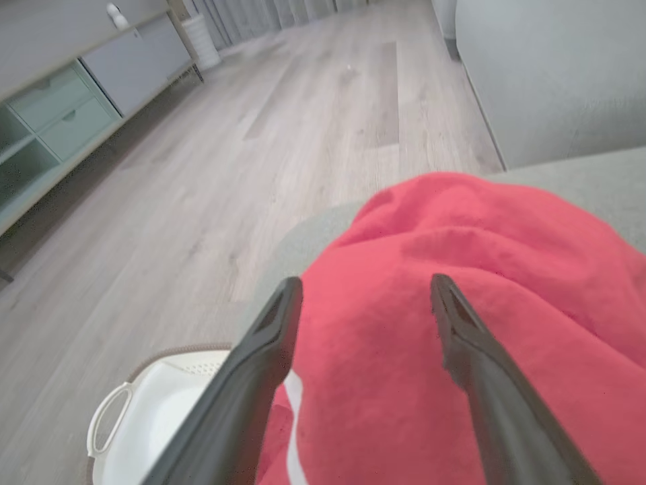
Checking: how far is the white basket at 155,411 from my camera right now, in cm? about 59.7 centimetres
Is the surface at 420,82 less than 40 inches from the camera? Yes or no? no
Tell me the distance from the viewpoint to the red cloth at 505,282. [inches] about 4.3 inches
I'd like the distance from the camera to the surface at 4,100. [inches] about 55.1 inches
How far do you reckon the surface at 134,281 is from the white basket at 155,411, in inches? about 23.0 inches
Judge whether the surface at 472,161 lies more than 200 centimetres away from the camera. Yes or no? no
